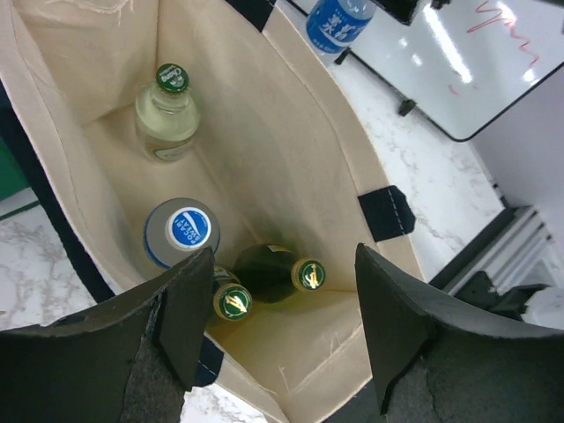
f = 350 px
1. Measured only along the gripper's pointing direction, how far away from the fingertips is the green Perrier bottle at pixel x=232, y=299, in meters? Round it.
The approach depth from the fingertips to the green Perrier bottle at pixel x=232, y=299 is about 0.04 meters.
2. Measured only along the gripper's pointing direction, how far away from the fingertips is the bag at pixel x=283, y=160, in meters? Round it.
The approach depth from the fingertips to the bag at pixel x=283, y=160 is about 0.17 meters.
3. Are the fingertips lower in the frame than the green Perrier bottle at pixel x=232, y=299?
No.
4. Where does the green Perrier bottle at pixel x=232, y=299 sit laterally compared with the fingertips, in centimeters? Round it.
Compared with the fingertips, the green Perrier bottle at pixel x=232, y=299 sits off to the side by 4 centimeters left.
